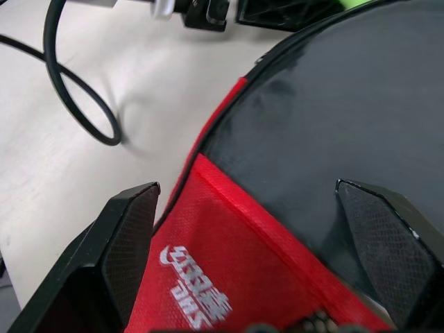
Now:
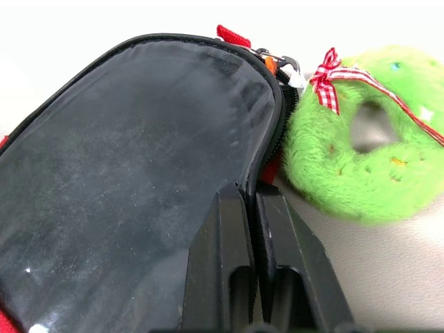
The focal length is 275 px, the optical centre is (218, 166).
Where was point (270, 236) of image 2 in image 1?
on the gripper
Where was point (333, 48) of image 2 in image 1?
out of view
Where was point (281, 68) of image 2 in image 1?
out of view
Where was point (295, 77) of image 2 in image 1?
out of view
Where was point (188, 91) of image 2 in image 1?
out of view
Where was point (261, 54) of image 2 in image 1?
out of view
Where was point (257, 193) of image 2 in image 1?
on the gripper
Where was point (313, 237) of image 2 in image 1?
on the gripper
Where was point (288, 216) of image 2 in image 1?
on the gripper
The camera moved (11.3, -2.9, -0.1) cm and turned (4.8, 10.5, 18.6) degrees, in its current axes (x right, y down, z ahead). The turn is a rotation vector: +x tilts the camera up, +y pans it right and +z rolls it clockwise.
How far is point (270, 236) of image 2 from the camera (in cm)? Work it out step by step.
Same point in image 1: it moves with the camera, so can't triangulate
Depth by eye ~ 6.7 cm
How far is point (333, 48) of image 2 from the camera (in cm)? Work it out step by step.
Same point in image 1: out of view, so can't triangulate
Depth by eye ~ 13.6 cm
